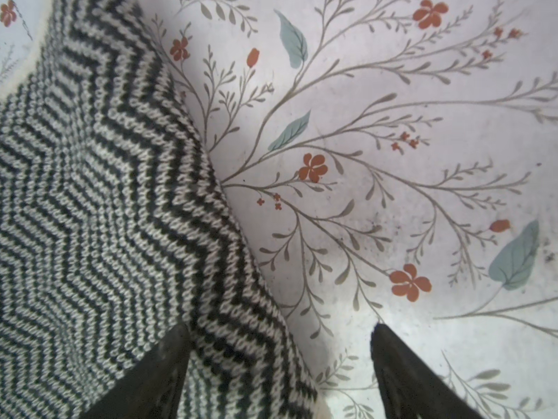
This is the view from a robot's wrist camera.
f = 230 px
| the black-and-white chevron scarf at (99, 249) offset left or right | Left 10.2 cm |
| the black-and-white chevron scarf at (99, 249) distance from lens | 12.9 cm |
